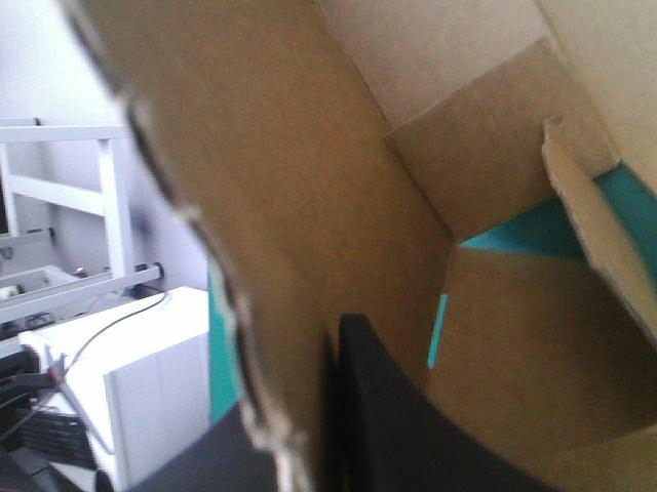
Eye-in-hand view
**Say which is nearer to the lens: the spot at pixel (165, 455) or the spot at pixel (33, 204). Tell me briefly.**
the spot at pixel (165, 455)

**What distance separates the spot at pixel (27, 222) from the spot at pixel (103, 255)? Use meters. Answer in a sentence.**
I'd say 0.71 m.

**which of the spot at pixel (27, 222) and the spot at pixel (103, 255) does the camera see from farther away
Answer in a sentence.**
It would be the spot at pixel (27, 222).

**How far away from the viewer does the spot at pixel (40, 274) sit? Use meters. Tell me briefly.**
Looks like 2.42 m.

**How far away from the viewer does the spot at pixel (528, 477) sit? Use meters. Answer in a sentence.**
The depth is 0.06 m.

